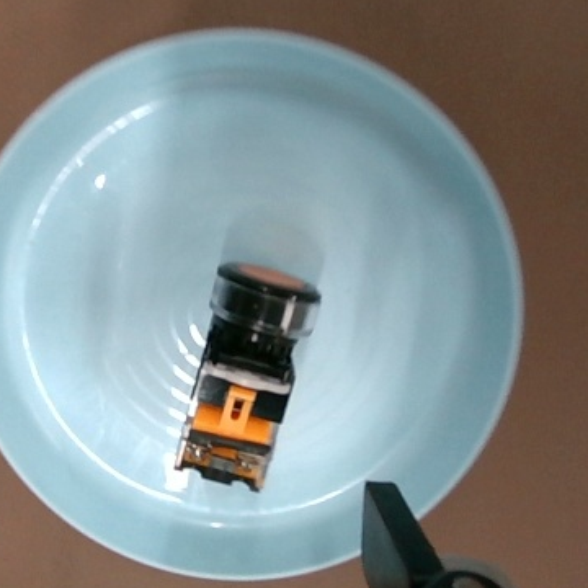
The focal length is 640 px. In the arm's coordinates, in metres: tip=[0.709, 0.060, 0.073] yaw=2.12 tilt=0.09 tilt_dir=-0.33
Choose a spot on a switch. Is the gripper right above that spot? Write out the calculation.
Switch: at (245, 368)
Spot straight below the gripper: (192, 461)
Gap right in the picture ≈ 0.017 m
Gap up in the picture ≈ 0.030 m
Picture right, in the arm's axes = (cos(yaw), sin(yaw)) = (cos(2.12), sin(2.12)) = (-0.522, 0.853)
Picture up, in the arm's axes = (-sin(yaw), cos(yaw)) = (-0.853, -0.522)
Move = gap right · picture right + gap up · picture up = 0.017 · (-0.522, 0.853) + 0.030 · (-0.853, -0.522) = (-0.034, -0.001) m
Target = tip + move = (0.709, 0.060) + (-0.034, -0.001) = (0.675, 0.059) m
Length of the move = √((-0.034)² + (-0.001)²) = 0.034 m
Lined up (within 0.02 m)? 0.034 ≥ 0.02, so no
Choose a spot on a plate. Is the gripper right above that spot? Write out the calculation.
Plate: at (80, 240)
Spot straight below the gripper: (192, 461)
Gap right in the picture ≈ -0.040 m
Gap up in the picture ≈ 0.067 m
Picture right, in the arm's axes = (cos(yaw), sin(yaw)) = (cos(2.12), sin(2.12)) = (-0.522, 0.853)
Picture up, in the arm's axes = (-sin(yaw), cos(yaw)) = (-0.853, -0.522)
Move = gap right · picture right + gap up · picture up = -0.040 · (-0.522, 0.853) + 0.067 · (-0.853, -0.522) = (-0.036, -0.069) m
Target = tip + move = (0.709, 0.060) + (-0.036, -0.069) = (0.673, -0.009) m
Length of the move = √((-0.036)² + (-0.069)²) = 0.078 m
Lined up (within 0.02 m)? 0.078 ≥ 0.02, so no
